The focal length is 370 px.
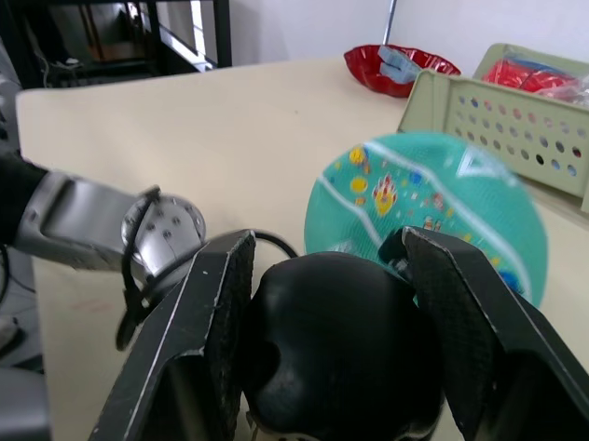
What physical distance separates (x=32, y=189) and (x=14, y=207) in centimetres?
1.5

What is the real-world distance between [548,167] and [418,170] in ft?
0.997

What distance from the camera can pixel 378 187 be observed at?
0.271 metres

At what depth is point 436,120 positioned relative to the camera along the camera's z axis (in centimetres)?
51.9

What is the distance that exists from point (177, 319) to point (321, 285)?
3.1 cm

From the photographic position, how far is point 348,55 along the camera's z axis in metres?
0.757

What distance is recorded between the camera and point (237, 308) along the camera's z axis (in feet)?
0.249

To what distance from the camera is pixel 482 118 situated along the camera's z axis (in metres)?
0.481

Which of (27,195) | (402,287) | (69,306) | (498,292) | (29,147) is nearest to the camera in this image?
(498,292)

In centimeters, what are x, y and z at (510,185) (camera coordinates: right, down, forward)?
(13.3, -2.2, 22.3)

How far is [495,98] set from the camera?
46.0 cm

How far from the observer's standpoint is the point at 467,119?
1.620 feet

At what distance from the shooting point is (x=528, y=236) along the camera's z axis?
0.711 feet

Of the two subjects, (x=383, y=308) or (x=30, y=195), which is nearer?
(x=383, y=308)

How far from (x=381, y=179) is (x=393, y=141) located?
3.0 cm

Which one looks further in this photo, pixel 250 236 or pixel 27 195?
pixel 27 195

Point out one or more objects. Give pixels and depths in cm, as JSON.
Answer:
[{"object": "ball", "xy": [434, 204], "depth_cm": 24.0}, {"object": "black handle", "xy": [330, 341], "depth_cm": 6.9}]

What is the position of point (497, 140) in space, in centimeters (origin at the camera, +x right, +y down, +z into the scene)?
(26.9, -10.7, 47.9)
